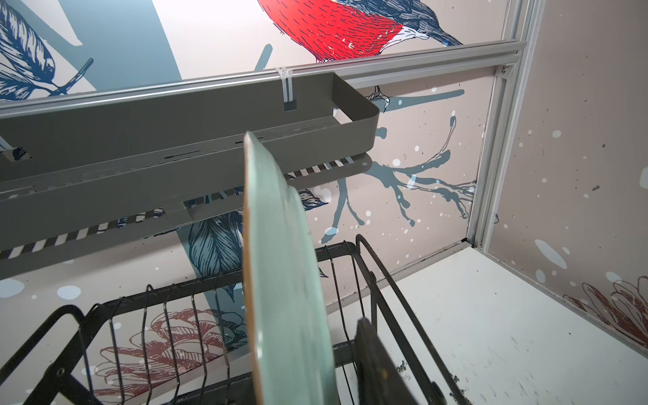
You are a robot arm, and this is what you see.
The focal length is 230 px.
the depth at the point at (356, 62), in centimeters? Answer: 32
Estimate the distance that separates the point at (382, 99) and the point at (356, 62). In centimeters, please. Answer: 10
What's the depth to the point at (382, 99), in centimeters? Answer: 40
